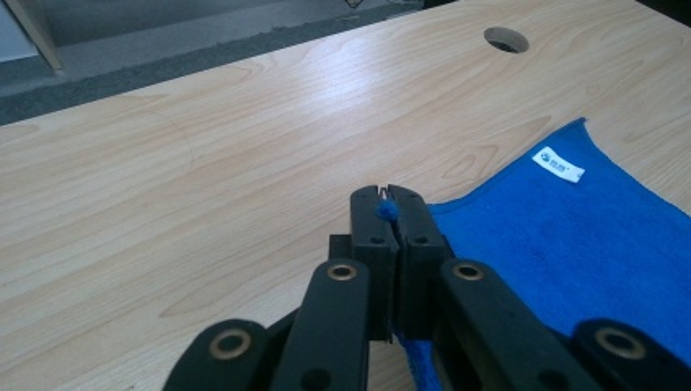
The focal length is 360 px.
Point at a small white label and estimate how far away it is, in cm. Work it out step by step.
Pixel: (559, 165)
Endpoints: (538, 152), (579, 178)
Apparent span = √((579 − 538)² + (178 − 152)²) = 49 px
True span ≈ 3.4 cm
Depth = focal length × true span / apparent span = 360 × 3.4 / 49 = 25.0 cm
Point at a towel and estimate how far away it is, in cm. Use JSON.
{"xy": [571, 237], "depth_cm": 22.7}
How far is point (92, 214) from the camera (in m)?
0.21
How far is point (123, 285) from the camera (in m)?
0.19
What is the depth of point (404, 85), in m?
0.31
